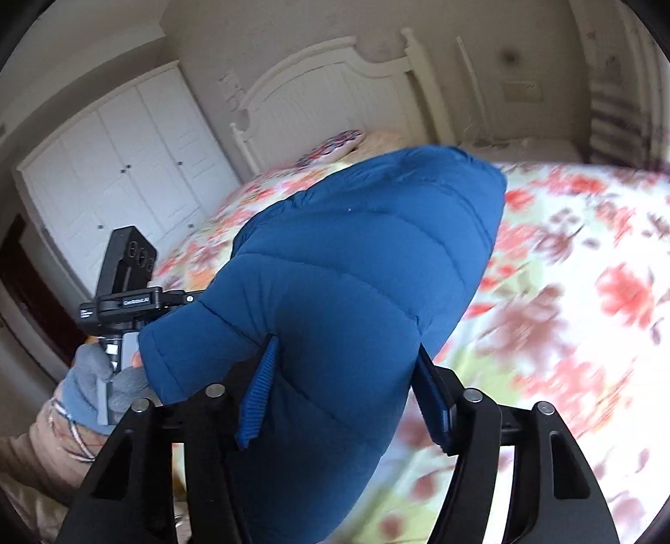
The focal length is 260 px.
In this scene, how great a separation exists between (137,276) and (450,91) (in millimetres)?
1159

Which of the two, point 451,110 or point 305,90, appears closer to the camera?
point 451,110

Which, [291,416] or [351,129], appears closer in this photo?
[291,416]

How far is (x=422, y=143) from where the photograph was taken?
103.0 centimetres

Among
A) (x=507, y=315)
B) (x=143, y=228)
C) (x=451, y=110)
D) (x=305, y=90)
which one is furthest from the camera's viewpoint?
(x=143, y=228)

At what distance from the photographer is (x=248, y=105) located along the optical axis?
1439mm

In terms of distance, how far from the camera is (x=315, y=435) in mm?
87

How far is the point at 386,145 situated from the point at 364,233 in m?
1.038

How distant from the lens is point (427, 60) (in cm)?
73.2

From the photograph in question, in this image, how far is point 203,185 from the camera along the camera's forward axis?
2.011 metres

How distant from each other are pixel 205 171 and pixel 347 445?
95.11 inches

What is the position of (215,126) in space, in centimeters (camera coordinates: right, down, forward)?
(-103.7, -126.8, 186.9)

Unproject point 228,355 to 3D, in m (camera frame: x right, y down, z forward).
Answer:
(-0.052, 0.041, 0.117)

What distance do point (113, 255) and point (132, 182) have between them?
2.075 meters

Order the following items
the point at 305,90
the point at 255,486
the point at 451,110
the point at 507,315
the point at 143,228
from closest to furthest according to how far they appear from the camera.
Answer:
the point at 255,486 → the point at 507,315 → the point at 451,110 → the point at 305,90 → the point at 143,228

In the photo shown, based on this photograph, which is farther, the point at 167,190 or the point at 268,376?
the point at 167,190

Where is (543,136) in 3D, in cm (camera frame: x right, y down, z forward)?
(80.7, -53.2, 67.5)

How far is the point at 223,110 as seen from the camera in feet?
5.513

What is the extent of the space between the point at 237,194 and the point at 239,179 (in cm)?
172.9

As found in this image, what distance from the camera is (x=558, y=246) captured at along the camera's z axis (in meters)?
0.201

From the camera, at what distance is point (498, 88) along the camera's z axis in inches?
26.54

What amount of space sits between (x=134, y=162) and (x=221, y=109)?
0.834 metres

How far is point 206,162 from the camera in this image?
1983mm
